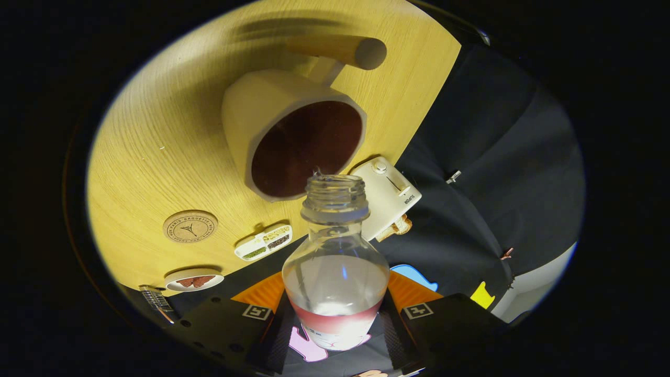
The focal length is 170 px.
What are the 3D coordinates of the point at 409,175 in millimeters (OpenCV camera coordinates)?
(380, -122, 872)

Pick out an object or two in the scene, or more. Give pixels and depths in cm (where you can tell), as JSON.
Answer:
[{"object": "round wooden coaster", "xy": [189, 226]}, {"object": "uncapped bottle", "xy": [335, 272], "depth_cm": 7.8}, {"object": "cream cup", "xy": [292, 141]}]

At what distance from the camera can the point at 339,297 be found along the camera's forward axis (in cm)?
7.3

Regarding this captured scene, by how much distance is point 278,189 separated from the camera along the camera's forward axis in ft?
0.342

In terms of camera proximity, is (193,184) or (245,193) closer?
(193,184)

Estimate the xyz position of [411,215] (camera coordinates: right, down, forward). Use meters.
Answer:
(0.348, 0.112, 0.772)

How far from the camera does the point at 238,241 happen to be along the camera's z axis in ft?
1.064

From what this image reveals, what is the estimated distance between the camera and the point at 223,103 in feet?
0.318

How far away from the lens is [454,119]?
65.8 cm

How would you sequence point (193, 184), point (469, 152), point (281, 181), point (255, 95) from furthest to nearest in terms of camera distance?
1. point (469, 152)
2. point (193, 184)
3. point (281, 181)
4. point (255, 95)

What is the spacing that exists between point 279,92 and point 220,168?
156 mm

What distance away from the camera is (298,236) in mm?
583

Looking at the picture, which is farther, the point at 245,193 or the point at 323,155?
the point at 245,193

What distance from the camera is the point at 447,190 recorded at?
2.848ft

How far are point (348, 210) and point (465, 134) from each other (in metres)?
0.946

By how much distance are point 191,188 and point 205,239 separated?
14.7cm

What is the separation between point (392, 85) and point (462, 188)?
0.901 meters

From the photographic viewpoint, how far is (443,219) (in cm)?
78.1
